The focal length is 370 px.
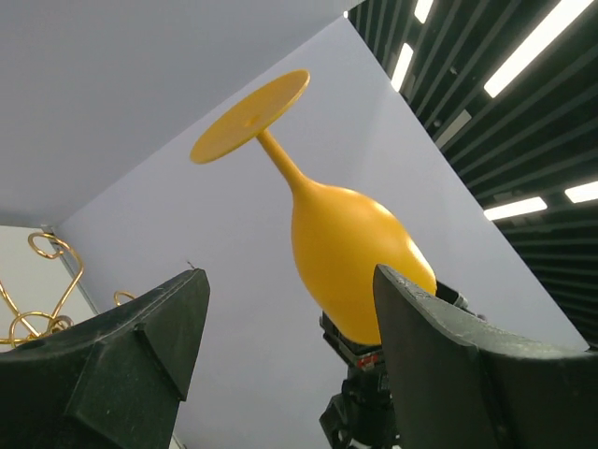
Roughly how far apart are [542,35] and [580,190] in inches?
43.31

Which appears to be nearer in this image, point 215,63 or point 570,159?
point 215,63

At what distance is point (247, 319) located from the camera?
0.902 meters

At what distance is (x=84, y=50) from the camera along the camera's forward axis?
0.572 metres

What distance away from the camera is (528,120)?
2.502 m

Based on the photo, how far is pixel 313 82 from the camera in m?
0.936

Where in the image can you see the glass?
(346,253)

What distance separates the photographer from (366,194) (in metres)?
0.927

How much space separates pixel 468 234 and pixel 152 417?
946mm

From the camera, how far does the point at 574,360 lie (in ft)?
0.133

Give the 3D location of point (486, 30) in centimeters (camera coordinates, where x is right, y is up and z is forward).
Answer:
(118.7, 127.9, 234.1)

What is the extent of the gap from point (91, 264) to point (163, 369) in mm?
1004

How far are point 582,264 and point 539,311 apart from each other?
8.988 feet

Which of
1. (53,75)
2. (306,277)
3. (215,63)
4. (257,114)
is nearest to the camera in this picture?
(257,114)

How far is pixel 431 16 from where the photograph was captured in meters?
2.694

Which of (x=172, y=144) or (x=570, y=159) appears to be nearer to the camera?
(x=172, y=144)

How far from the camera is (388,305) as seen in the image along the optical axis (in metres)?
0.115

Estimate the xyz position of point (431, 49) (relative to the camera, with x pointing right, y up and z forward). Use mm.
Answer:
(1037, 1446, 2934)
